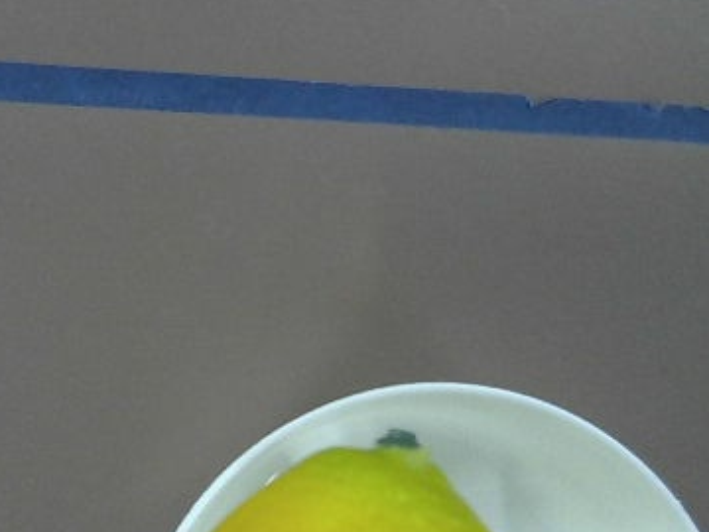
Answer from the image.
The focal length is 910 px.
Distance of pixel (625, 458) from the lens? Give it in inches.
Roughly 7.9 inches.
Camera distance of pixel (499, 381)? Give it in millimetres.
I'd say 237 millimetres.
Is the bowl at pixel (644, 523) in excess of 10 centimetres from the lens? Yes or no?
yes
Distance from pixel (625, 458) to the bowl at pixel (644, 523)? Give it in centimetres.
I'd say 1.8 centimetres.
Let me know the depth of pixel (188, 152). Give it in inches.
Roughly 8.8 inches from the viewpoint.
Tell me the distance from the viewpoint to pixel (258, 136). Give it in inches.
Roughly 9.0 inches from the viewpoint.
